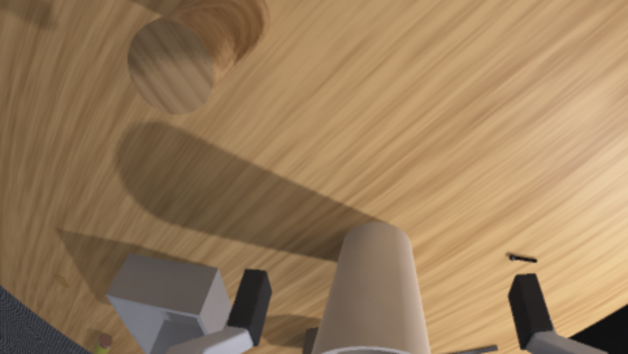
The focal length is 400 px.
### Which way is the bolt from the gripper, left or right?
Right.

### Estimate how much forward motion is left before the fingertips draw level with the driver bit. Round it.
I'd say 10 cm.

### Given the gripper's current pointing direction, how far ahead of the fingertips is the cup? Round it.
2 cm along the approach axis.

